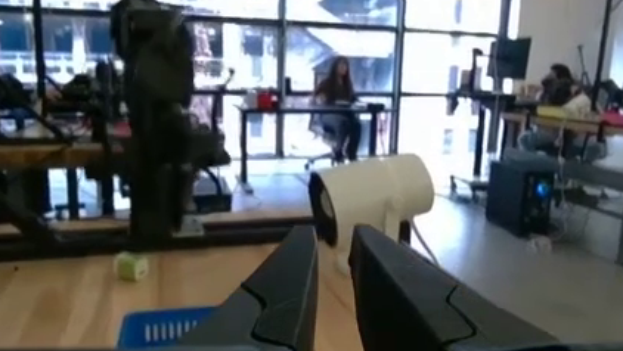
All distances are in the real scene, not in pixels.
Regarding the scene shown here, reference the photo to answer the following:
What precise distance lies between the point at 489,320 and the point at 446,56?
497.1 cm

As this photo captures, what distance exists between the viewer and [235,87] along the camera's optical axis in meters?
4.293

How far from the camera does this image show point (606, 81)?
3.452 m

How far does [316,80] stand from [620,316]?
301.4cm

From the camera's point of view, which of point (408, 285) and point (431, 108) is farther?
point (431, 108)

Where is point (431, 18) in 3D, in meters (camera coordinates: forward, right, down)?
(4.619, 1.149, -1.506)

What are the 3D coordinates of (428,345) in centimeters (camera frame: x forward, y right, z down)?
(6.5, 1.6, 2.3)

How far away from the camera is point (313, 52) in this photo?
4429 mm

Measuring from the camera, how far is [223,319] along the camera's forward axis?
2.55 inches

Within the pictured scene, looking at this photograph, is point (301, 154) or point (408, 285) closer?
point (408, 285)

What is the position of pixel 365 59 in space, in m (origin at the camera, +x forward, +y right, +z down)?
(4.551, 0.505, -1.095)

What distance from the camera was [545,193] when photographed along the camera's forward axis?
3.286 m

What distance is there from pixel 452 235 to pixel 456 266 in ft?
1.757

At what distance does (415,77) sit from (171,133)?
4.385 metres

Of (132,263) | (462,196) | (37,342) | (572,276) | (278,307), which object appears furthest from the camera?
(462,196)

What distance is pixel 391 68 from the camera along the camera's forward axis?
462.5 centimetres

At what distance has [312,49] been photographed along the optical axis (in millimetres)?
4419

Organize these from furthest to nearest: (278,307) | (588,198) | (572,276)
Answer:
1. (588,198)
2. (572,276)
3. (278,307)

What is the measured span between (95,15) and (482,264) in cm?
324.7

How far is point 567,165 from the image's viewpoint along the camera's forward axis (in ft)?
10.754

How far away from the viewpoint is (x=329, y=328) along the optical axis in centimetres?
52.9

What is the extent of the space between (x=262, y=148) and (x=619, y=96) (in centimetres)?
276.2
